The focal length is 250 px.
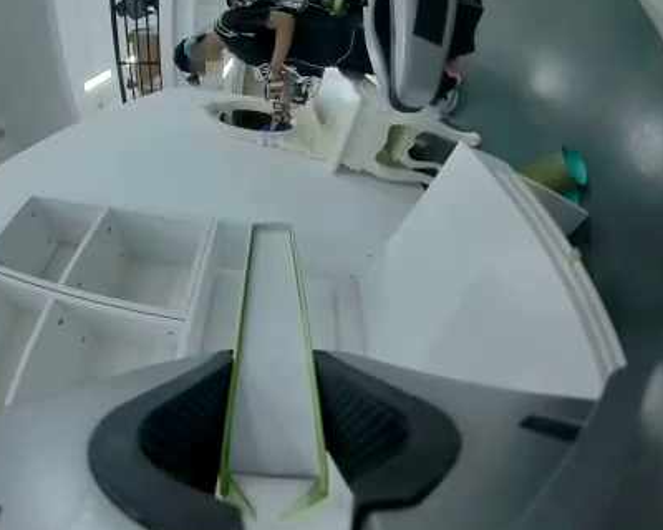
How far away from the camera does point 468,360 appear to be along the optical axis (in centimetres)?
45.3

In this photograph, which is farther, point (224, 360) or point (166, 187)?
point (166, 187)

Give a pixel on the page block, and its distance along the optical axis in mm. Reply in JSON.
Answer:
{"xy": [271, 337], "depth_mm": 112}

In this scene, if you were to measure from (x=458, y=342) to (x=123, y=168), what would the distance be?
1386 mm

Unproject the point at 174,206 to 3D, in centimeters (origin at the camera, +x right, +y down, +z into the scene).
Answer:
(-61.3, -22.5, 84.0)

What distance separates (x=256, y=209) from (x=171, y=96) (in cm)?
140.0

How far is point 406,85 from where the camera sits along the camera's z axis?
0.127m

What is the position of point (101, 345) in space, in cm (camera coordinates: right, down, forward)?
(-61.1, 25.2, 50.4)

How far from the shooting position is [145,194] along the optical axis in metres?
0.813

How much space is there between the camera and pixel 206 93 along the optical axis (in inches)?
60.29

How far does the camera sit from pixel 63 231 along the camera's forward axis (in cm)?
52.9

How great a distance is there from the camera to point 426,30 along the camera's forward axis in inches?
4.08

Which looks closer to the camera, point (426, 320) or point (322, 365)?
point (322, 365)

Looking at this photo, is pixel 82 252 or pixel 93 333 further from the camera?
pixel 93 333

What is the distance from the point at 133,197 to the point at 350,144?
3.579 feet

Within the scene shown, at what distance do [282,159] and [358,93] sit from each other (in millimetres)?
533

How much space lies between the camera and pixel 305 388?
0.335 ft

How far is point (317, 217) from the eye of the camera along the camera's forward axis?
108.3 centimetres
